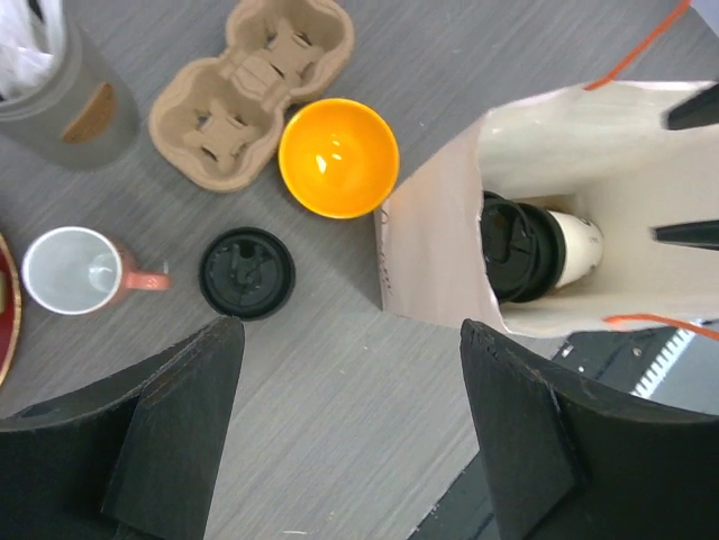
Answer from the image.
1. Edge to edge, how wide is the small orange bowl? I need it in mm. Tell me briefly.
The physical width of the small orange bowl comes out to 112 mm.
